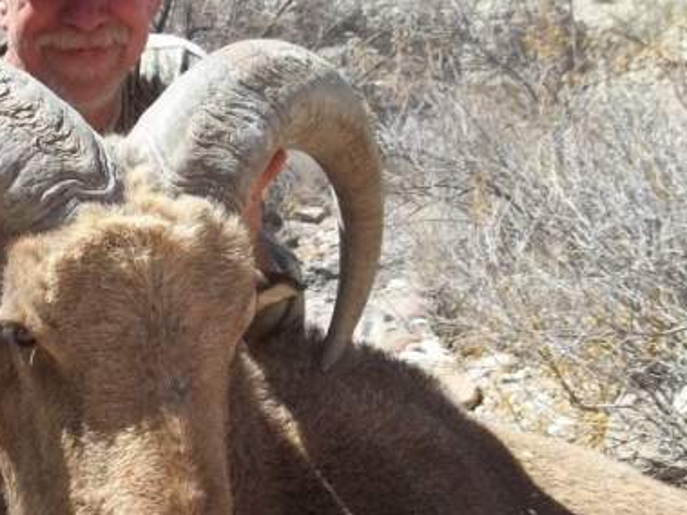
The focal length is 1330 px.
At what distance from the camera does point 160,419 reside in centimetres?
266

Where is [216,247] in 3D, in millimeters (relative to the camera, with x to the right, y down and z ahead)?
(-274, -22, 2860)

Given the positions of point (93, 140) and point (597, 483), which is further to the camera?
point (597, 483)

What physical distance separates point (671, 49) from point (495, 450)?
9.79 m

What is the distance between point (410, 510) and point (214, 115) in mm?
1308

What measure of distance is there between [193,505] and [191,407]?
0.21 m

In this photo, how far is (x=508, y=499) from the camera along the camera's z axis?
13.4 feet

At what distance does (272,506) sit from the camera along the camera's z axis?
352cm

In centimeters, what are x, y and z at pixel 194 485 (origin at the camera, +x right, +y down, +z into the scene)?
(-30, 45, 263)

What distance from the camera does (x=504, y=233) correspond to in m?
8.54

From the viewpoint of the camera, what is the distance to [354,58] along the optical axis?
1517cm

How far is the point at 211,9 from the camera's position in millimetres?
13743

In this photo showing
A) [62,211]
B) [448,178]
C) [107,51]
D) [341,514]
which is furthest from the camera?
[448,178]

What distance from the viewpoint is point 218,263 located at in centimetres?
284

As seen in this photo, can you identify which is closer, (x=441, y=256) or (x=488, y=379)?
(x=488, y=379)

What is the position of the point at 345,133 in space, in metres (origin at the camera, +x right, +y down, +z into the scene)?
(0.00, -0.33, 3.58)

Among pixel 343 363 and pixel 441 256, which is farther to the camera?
pixel 441 256

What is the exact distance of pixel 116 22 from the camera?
4454 mm

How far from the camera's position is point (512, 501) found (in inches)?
161

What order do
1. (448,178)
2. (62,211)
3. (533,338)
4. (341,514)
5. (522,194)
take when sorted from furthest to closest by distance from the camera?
(448,178) → (522,194) → (533,338) → (341,514) → (62,211)

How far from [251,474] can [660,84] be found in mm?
8591

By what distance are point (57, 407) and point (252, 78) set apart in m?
0.93

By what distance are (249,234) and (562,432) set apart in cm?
375
